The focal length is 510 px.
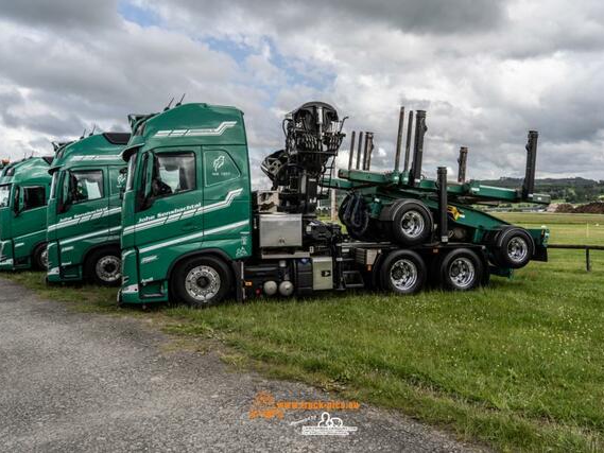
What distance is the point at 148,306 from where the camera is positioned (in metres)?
9.52

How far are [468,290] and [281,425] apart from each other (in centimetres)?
775

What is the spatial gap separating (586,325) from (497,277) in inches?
231

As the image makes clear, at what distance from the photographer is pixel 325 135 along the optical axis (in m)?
10.2

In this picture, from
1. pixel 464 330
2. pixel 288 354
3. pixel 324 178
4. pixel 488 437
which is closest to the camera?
pixel 488 437

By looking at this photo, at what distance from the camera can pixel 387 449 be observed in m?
3.86

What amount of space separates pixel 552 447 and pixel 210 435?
8.58ft

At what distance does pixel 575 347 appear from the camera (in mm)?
6353

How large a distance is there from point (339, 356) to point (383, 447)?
78.0 inches

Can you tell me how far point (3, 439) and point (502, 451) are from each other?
389 centimetres

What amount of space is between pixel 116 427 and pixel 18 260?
43.4 ft

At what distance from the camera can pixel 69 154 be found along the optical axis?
1314 centimetres

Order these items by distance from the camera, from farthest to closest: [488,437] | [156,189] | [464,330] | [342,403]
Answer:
[156,189] → [464,330] → [342,403] → [488,437]

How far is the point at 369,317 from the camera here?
26.5ft

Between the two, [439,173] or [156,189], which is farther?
[439,173]

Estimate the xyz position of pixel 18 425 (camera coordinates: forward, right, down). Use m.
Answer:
(4.37, -2.42, 1.71)

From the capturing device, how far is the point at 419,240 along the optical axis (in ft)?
34.6

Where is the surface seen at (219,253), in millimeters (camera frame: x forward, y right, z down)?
(9208, -1493, 478)

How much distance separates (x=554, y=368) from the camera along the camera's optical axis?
548 centimetres

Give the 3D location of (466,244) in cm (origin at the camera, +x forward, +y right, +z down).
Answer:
(1126, 363, 40)

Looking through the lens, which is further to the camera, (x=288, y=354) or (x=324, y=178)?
(x=324, y=178)

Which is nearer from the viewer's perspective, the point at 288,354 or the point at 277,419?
the point at 277,419

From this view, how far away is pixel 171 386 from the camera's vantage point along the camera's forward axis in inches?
208
